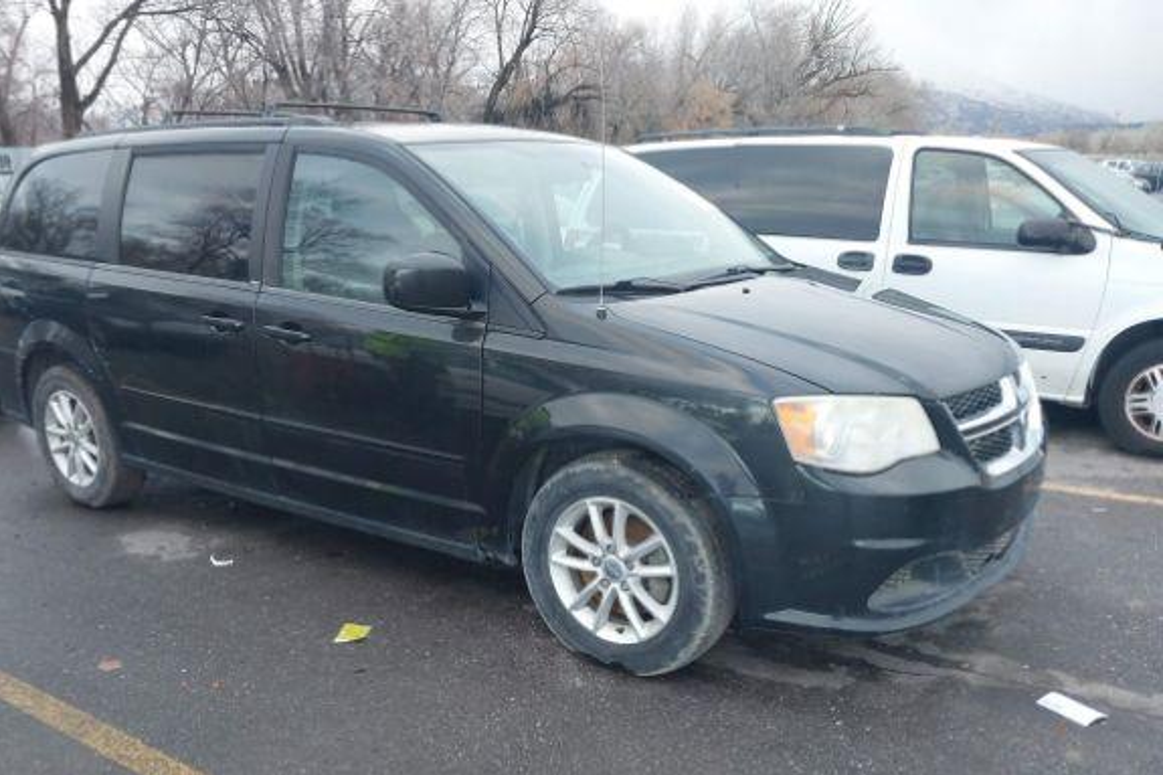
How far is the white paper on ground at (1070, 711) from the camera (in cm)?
318.6
